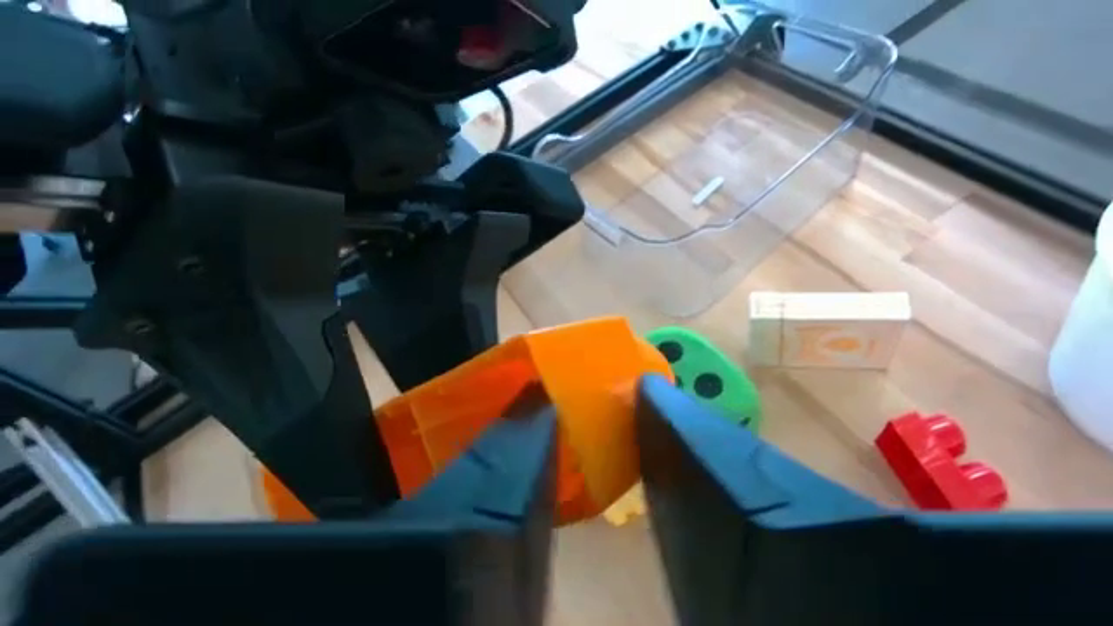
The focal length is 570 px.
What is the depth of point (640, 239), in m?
0.511
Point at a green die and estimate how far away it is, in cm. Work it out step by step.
Pixel: (713, 379)
Endpoints: (655, 330), (759, 420)
Apparent size = sqrt((759 - 655)**2 + (420 - 330)**2) = 138 px
Physical size ~ 8.2 cm
Depth = focal length * physical size / apparent size = 570 * 8.2 / 138 = 33.9 cm
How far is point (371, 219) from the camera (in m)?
0.151
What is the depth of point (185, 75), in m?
0.113
